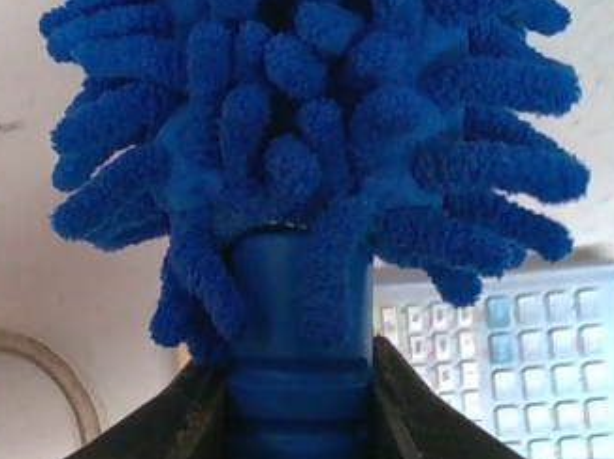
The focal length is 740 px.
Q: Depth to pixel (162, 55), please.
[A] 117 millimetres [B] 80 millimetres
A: [A]
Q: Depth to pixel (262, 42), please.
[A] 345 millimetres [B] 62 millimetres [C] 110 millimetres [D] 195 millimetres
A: [C]
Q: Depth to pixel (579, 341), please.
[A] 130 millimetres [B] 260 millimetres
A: [B]
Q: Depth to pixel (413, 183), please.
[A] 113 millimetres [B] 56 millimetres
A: [A]
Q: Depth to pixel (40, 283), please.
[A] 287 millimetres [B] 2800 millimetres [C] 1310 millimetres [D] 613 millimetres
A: [A]
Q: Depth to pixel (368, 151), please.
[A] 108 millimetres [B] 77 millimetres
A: [A]
